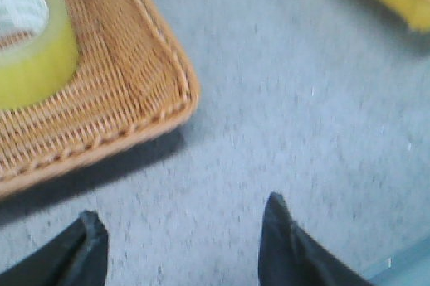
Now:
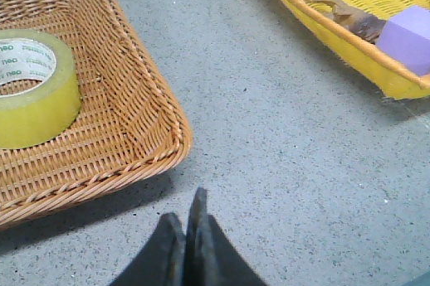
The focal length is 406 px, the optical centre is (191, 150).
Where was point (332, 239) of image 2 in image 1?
[352, 191]
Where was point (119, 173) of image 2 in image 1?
[126, 133]
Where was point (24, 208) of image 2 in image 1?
[29, 175]
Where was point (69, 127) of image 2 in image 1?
[70, 82]
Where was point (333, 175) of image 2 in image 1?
[353, 120]
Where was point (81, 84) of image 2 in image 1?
[79, 33]
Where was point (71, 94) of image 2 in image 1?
[68, 45]
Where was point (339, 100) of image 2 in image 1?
[359, 36]
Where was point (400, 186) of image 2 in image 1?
[425, 129]
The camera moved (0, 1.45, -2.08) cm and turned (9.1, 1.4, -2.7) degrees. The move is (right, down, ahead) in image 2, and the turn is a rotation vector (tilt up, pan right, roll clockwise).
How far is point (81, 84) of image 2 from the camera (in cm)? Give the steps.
Same point in image 1: (79, 33)
Lens distortion: small
With the camera's turn undone = (79, 33) rotated by (-9.1, -1.4, 2.7) degrees = (76, 95)
Parallax in y = 95 - 84 = 11 px
Pixels from centre = 95 - 150 = -55 px
Depth = (focal length · move down - pixels from centre · move ahead) / parallax = (406 · 1.45 - (-55) · (-2.08)) / 11 = (588.7 - 114.4) / 11 = 474.3 / 11 = 43.1 cm
